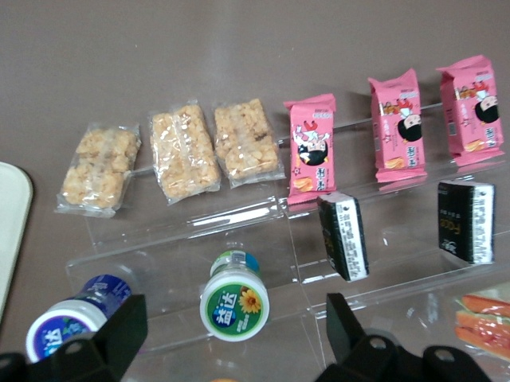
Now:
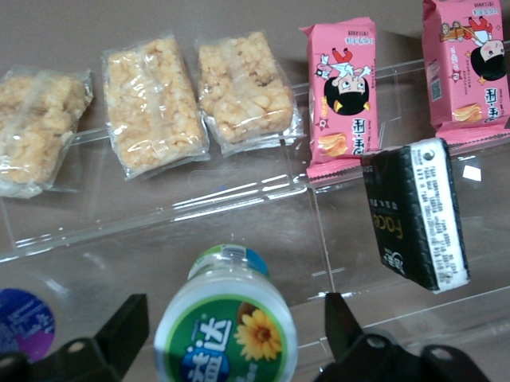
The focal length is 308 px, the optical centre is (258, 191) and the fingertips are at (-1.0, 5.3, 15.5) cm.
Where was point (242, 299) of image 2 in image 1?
[242, 284]
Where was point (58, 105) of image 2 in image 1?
[122, 154]
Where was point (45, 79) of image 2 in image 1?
[111, 135]
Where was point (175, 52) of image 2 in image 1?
[199, 115]
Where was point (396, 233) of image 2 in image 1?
[331, 248]
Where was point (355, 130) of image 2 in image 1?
[318, 175]
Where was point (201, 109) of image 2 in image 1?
[216, 155]
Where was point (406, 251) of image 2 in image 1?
[335, 258]
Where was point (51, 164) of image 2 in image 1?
[119, 193]
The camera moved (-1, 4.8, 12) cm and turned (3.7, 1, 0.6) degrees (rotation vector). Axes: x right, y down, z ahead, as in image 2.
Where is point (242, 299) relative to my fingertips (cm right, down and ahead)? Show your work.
Same point in image 1: (242, 284)
Lens distortion: small
With the camera's turn undone = (242, 284) rotated by (-3.7, -1, -0.6) degrees = (237, 306)
Disparity in y = 306 - 299 = 7 px, too small to triangulate
Depth by eye ≈ 11.5 cm
Right of the camera = (x - centre x) × depth / focal length = (242 - 258) × 11.5 / 308 = -0.6 cm
Down from the camera = (y - centre y) × depth / focal length = (299 - 191) × 11.5 / 308 = 4.0 cm
Offset = (right, down, depth) - fingertips = (-0.6, 4.0, 11.5) - (-1.0, 5.3, 15.5) = (0.4, -1.3, -4.0) cm
Between the fingers? maybe
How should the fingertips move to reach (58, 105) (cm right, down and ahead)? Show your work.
Same point in image 1: (122, 154)
Lens distortion: small
With the camera's turn undone = (122, 154) rotated by (-3.7, -1, -0.6) degrees = (116, 175)
Disparity in y = 175 - 105 = 70 px
Pixels from centre = 175 - 191 = -16 px
Depth = (focal length × move down - pixels from centre × move ahead) / disparity = (308 × 4.8 - (-16) × 12) / 70 = (1478.4 - (-192)) / 70 = 1670.4 / 70 = 23.9 cm
Right of the camera ≈ -15.7 cm
Down from the camera ≈ -6.8 cm
Offset = (right, down, depth) - fingertips = (-15.7, -6.8, 23.9) - (-1.0, 5.3, 15.5) = (-14.7, -12.1, 8.4) cm
Between the fingers? no
